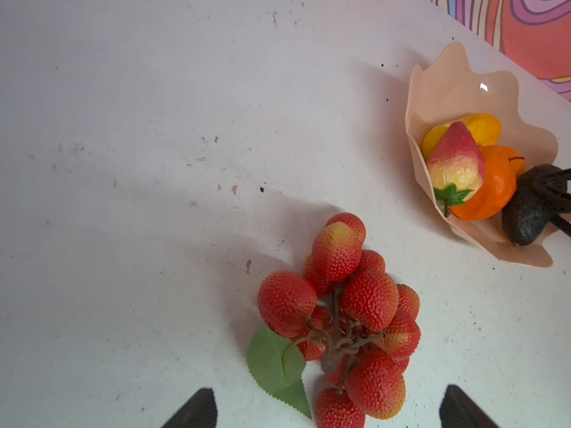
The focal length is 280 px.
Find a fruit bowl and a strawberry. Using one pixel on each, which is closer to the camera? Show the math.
Fruit bowl: pixel (451, 92), depth ≈ 35.6 cm
Strawberry: pixel (287, 296), depth ≈ 16.6 cm
Comparison: 16.6 < 35.6
Answer: strawberry
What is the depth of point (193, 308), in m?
0.206
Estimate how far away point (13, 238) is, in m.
0.174
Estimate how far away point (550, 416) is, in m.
0.337
